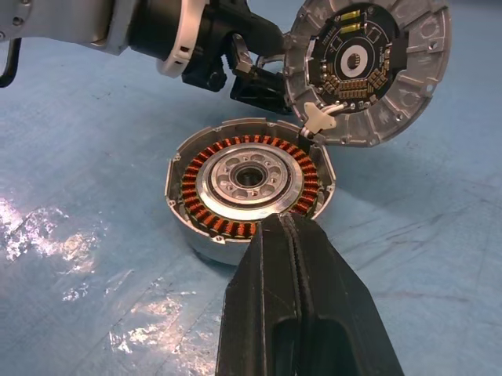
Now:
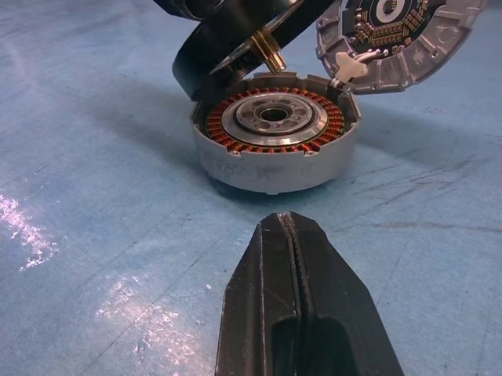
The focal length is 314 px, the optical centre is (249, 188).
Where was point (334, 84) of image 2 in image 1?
[305, 134]
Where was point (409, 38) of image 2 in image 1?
[374, 96]
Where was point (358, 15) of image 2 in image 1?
[324, 66]
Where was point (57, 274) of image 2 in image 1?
[47, 362]
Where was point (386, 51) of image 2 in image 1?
[353, 105]
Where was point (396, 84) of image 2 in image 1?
[364, 140]
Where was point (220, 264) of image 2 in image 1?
[201, 340]
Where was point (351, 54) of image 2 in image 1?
[319, 105]
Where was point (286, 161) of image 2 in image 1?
hidden
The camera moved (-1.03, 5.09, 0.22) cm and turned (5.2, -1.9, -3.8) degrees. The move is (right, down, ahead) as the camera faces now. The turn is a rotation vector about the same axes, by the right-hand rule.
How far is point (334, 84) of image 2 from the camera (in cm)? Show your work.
Match in image 1: (305, 134)
Lens distortion: small
Without the rotation = (305, 134) rotated by (-5.2, 1.9, 3.8) degrees = (318, 167)
Disparity in y = 167 - 84 = 83 px
Pixels from centre = 167 - 188 = -21 px
Depth = (focal length · move down - pixels from centre · move ahead) / disparity = (314 · 5.09 - (-21) · 0.22) / 83 = (1598.26 - (-4.62)) / 83 = 1602.88 / 83 = 19.3 cm
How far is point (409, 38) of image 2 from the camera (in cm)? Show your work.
Match in image 1: (374, 96)
Lens distortion: small
Without the rotation = (374, 96) rotated by (-5.2, 1.9, 3.8) degrees = (388, 134)
Disparity in y = 134 - 38 = 96 px
Pixels from centre = 134 - 188 = -54 px
Depth = (focal length · move down - pixels from centre · move ahead) / disparity = (314 · 5.09 - (-54) · 0.22) / 96 = (1598.26 - (-11.88)) / 96 = 1610.14 / 96 = 16.8 cm
